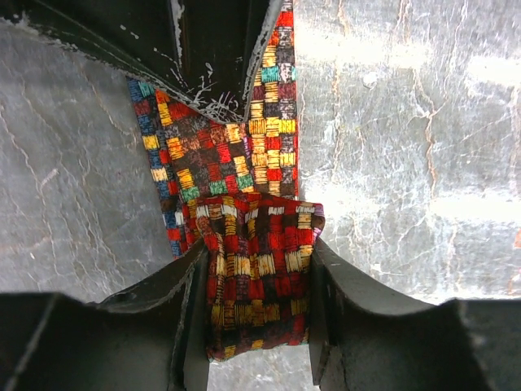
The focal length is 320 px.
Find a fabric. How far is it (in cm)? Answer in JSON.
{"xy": [259, 236], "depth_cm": 11.6}
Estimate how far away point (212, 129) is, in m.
0.14
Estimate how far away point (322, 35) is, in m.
0.14
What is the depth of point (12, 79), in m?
0.13
